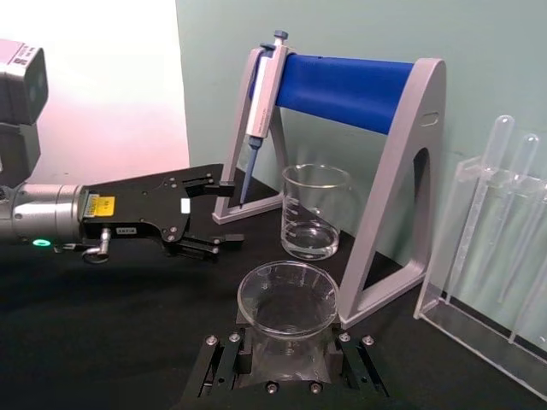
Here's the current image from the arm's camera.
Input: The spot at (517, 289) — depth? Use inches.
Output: about 14.1 in
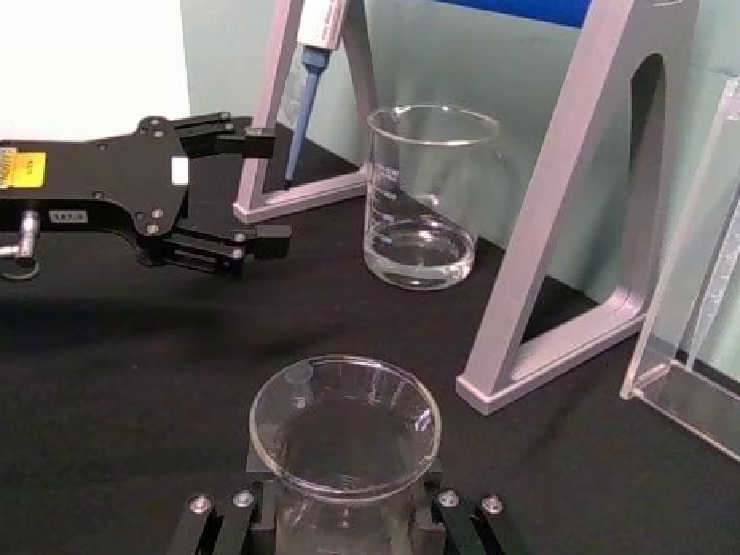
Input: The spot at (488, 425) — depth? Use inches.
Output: about 14.1 in
